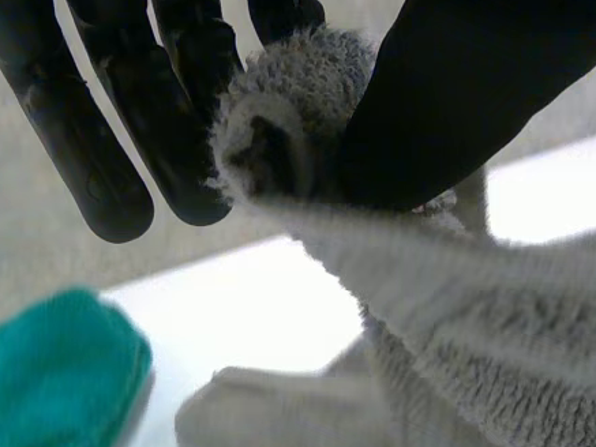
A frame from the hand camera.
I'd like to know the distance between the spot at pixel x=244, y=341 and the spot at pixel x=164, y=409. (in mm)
around 89 mm

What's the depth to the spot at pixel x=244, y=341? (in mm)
around 423 mm

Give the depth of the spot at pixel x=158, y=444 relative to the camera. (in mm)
around 322 mm

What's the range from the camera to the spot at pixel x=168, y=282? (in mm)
around 611 mm

